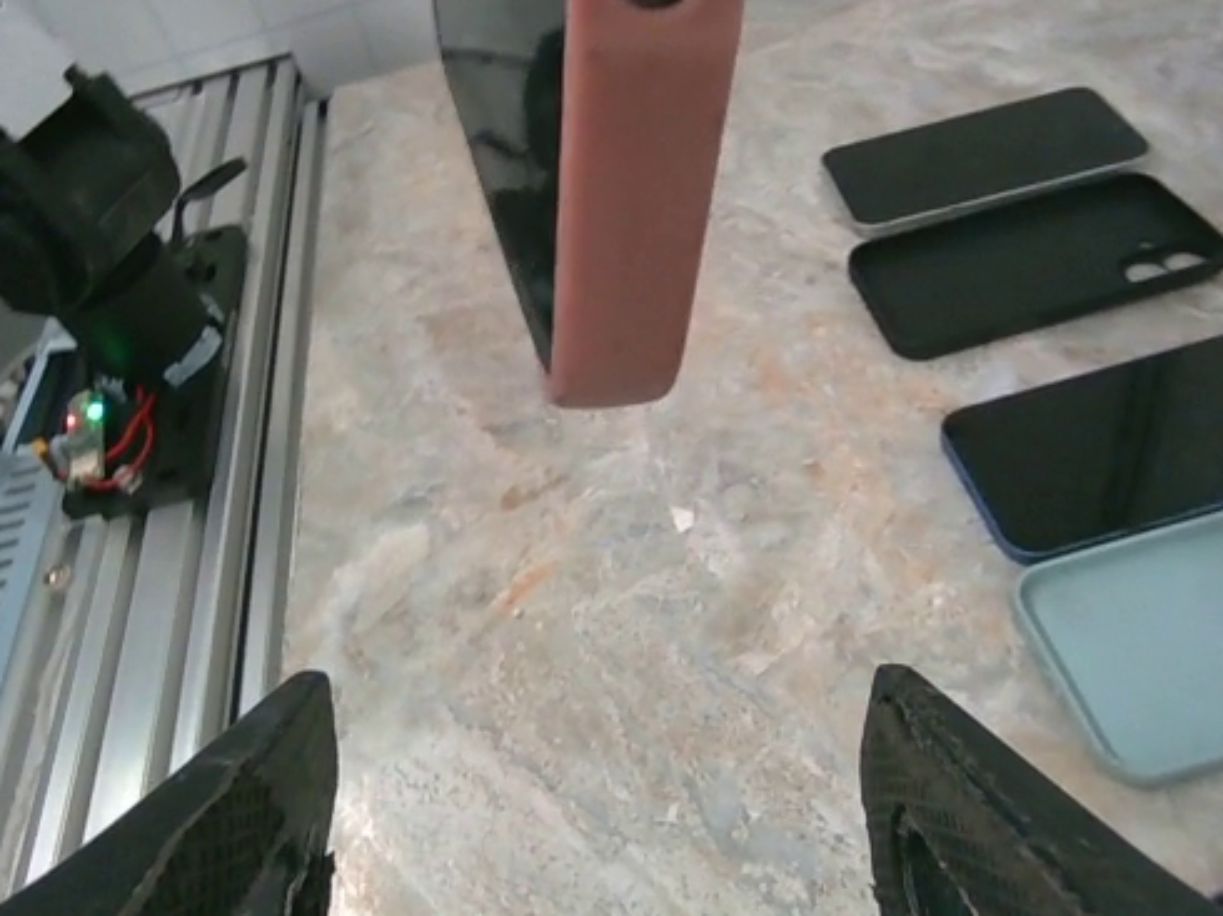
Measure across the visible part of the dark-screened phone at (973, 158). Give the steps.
Actual span ~ 14.6 cm
Opposite edges: (840, 193), (1125, 120)
Span in pixels = sqrt((1125 - 840)**2 + (193 - 120)**2) = 294 px
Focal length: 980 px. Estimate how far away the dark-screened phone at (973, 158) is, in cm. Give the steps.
Depth = focal length * actual span / span in pixels = 980 * 14.6 / 294 = 48.7 cm
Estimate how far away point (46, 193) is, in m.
0.39
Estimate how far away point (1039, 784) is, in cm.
6.8
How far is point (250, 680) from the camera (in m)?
0.37
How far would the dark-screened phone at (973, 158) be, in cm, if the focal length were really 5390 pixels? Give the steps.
Depth = focal length * actual span / span in pixels = 5390 * 14.6 / 294 = 267.7 cm
